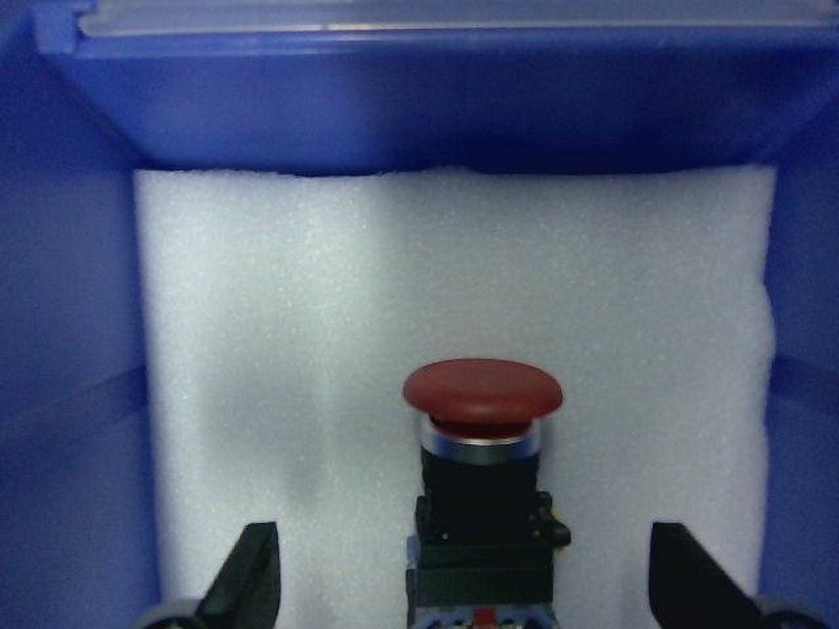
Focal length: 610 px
fingertips → the red button at pixel (484, 499) (cm) = 2.3
